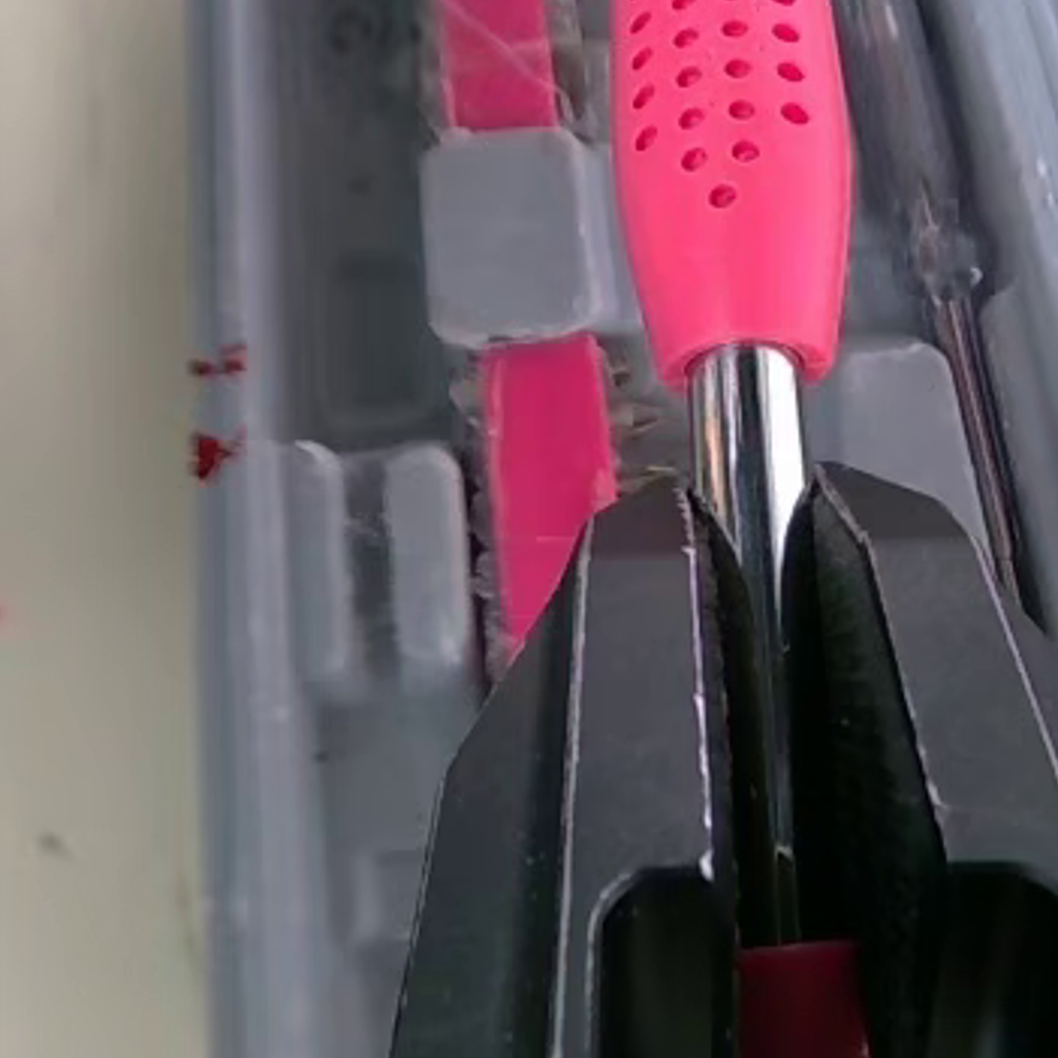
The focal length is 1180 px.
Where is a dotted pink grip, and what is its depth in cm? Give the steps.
Position in the image: (730, 110)
Endpoints: (613, 52), (832, 41)
Span in the image = sqrt((832 - 613)**2 + (52 - 41)**2) = 219 px
Real span ~ 2.0 cm
Depth = focal length * real span / span in the image = 1180 * 2.0 / 219 = 10.8 cm
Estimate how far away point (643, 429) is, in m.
0.151
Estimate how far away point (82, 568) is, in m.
0.165
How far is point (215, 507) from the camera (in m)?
0.144
